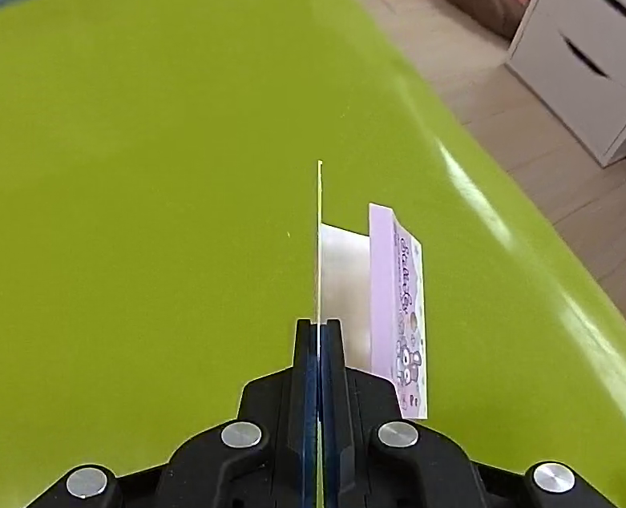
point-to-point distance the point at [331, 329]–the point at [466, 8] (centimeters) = 128.7
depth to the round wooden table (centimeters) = Not in view
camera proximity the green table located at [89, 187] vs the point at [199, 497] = point at [199, 497]
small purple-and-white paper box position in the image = [397, 308]
